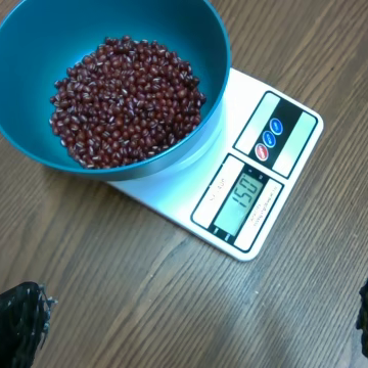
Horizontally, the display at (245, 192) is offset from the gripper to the right.
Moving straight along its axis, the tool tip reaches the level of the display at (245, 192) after 0.178 m.
